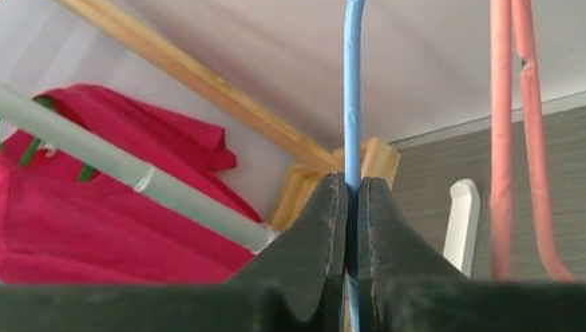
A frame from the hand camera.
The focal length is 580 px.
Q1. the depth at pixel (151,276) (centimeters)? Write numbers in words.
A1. sixty-three centimetres

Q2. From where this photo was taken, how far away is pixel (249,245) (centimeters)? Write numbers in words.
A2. fifty centimetres

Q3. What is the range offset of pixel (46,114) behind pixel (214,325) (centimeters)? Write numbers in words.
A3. thirty-nine centimetres

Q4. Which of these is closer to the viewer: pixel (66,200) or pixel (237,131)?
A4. pixel (66,200)

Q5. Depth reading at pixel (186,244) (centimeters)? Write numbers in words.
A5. seventy-one centimetres

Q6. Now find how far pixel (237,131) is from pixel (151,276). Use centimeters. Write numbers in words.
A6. forty centimetres

